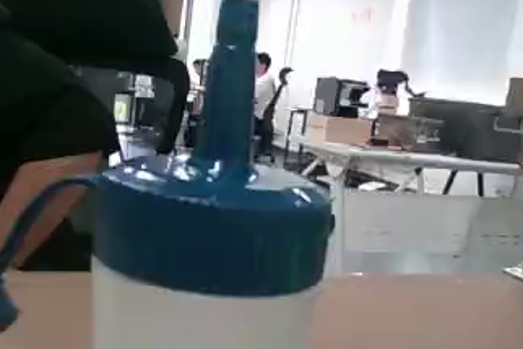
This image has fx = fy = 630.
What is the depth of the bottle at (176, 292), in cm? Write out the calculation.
True size: about 4.8 cm
Opposite edges: (92, 286), (312, 304)
Apparent size = sqrt((312 - 92)^2 + (304 - 286)^2) = 221 px
Distance from the camera = focal length * true size / apparent size = 630 * 4.8 / 221 = 13.7 cm
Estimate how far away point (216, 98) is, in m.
0.139
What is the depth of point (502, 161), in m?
2.578
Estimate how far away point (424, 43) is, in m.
5.421
